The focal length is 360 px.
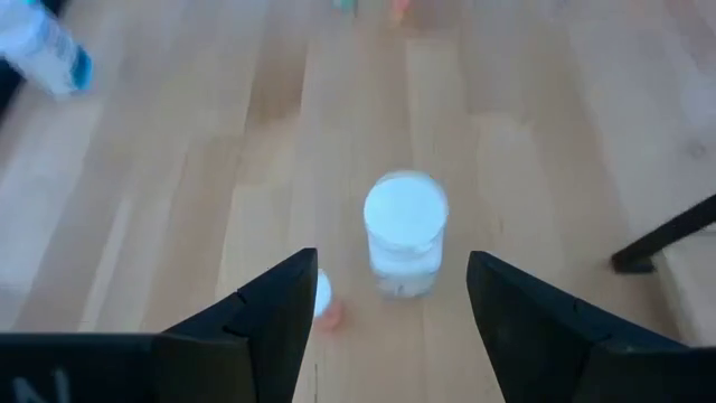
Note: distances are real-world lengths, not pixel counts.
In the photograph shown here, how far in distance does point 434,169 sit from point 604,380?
0.23m

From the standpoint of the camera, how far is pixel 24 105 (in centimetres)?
34.6

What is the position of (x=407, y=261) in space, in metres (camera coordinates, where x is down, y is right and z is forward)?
(0.027, 0.022, 0.173)

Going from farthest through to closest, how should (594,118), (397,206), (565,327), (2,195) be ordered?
(2,195) → (594,118) → (397,206) → (565,327)

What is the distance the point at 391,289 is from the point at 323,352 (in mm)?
58

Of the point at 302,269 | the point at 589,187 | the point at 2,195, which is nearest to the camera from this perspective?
the point at 302,269

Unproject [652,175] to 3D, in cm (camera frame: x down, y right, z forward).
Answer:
(-2.1, 20.8, 25.5)

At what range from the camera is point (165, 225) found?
0.28 m

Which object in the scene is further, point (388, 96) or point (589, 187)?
point (388, 96)

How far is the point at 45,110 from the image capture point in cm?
34.2

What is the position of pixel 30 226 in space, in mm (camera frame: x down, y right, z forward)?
(17, -264, 286)

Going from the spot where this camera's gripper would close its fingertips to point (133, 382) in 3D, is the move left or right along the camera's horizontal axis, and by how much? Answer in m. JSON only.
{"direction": "left", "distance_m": 0.033}

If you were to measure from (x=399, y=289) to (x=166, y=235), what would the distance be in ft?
0.59

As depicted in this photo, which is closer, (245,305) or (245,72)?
(245,305)

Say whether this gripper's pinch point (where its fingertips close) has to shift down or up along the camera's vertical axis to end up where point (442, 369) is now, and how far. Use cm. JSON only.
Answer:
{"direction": "down", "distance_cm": 7.9}

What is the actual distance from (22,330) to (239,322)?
0.958 ft

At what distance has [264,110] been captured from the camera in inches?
12.43

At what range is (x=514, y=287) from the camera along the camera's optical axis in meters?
0.08

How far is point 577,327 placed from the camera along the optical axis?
61 millimetres

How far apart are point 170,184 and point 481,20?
314mm

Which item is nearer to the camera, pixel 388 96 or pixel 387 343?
pixel 387 343

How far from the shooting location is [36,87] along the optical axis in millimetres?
357

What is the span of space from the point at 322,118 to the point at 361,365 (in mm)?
194

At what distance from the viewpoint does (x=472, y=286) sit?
3.93 inches

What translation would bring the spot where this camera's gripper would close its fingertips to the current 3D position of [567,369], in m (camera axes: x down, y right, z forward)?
(0.009, 0.026, -0.048)

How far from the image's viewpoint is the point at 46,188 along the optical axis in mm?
301

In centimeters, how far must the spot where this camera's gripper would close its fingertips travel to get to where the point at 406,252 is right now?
5.8
